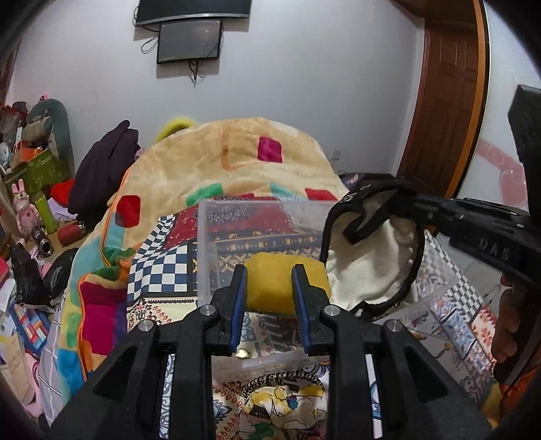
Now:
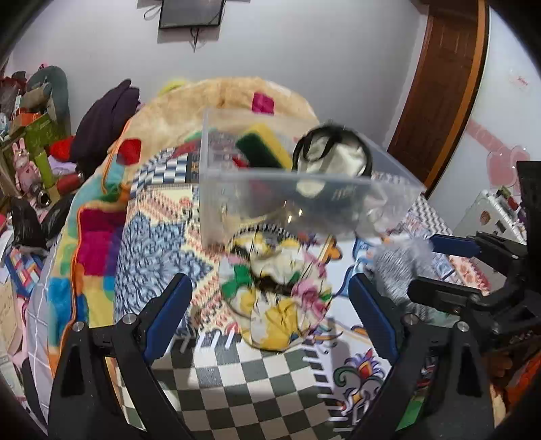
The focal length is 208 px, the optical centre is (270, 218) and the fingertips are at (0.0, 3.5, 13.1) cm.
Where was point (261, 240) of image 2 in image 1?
[281, 398]
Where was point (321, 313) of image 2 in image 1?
out of view
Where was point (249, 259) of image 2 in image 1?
[269, 418]
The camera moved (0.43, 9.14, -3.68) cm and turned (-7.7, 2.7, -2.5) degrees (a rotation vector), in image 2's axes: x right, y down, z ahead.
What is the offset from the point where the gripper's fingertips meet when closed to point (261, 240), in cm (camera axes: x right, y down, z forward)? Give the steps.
Same point in image 1: (281, 398)
Lens distortion: too large to triangulate
Depth by eye ≈ 15.5 cm
Right of the camera = (x - centre x) × depth / focal length = (261 - 270) × 15.5 / 208 = -0.7 cm
Down from the camera = (y - centre y) × depth / focal length = (240 - 218) × 15.5 / 208 = 1.6 cm
Offset = (right, down, depth) - fingertips = (-0.7, 1.6, 15.5) - (0.0, 3.5, 13.1) = (-0.7, -1.9, 2.4) cm
Is that point where the fingertips would close? no
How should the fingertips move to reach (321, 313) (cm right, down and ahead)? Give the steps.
Same point in image 1: out of view, so can't triangulate
Depth by eye ≈ 13.0 cm
Right of the camera ≈ 3.5 cm
Down from the camera ≈ 6.5 cm
Offset = (right, down, depth) - fingertips = (3.5, 6.5, 13.0) - (0.0, 3.5, 13.1) = (3.5, 3.0, -0.1) cm
Is that point where the fingertips would close? no
